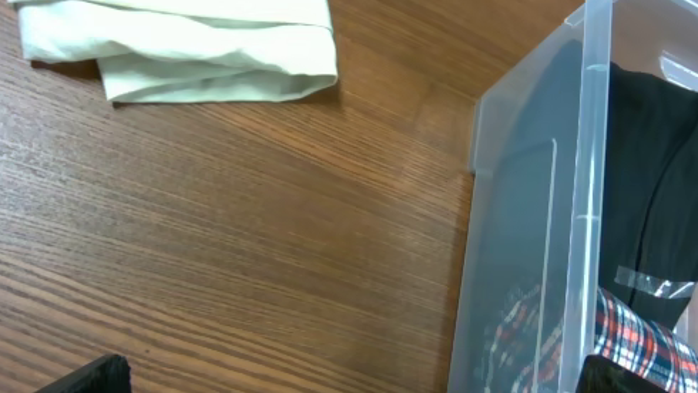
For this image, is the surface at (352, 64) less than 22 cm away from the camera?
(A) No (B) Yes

A

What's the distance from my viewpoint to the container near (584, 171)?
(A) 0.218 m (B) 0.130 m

A

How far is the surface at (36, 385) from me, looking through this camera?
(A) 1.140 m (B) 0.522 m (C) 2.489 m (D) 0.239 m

D

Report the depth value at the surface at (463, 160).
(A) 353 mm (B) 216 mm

A

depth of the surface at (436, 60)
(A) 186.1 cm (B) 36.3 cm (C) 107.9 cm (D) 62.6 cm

B

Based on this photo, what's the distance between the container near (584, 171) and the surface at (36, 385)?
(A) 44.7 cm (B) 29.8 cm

B

